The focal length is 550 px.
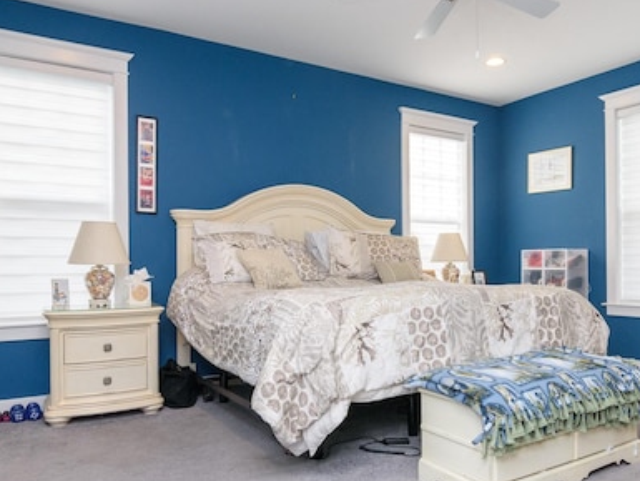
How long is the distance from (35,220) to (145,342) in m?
1.15

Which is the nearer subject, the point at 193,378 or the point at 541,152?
the point at 193,378

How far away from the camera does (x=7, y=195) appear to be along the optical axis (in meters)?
3.81

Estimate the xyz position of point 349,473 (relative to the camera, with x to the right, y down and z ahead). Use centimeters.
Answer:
(14, 109, 249)

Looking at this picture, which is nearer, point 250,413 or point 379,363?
point 379,363

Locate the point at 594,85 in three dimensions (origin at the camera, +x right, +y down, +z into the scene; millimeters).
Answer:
(2620, -1470, 5132)

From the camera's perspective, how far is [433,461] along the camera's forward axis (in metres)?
2.31

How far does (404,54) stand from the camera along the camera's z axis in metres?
4.69

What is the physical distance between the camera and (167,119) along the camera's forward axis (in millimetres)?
4345

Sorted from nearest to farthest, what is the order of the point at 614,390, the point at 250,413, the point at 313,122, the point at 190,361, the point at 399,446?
the point at 614,390, the point at 399,446, the point at 250,413, the point at 190,361, the point at 313,122

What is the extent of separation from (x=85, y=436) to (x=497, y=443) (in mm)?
2341

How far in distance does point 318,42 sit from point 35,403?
3348 millimetres

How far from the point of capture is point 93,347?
3.48 meters

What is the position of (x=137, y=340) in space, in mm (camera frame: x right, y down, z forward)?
(-1180, 653, 3608)

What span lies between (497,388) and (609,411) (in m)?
0.67

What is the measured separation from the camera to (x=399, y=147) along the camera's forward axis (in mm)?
5440

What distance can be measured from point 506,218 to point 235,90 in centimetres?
327

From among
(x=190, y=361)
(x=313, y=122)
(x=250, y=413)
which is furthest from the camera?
(x=313, y=122)

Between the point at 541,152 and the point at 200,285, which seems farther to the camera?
the point at 541,152

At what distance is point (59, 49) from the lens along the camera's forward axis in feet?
13.0

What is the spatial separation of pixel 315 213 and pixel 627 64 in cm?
311

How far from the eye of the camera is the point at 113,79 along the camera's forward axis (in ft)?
13.6

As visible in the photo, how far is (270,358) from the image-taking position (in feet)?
8.04
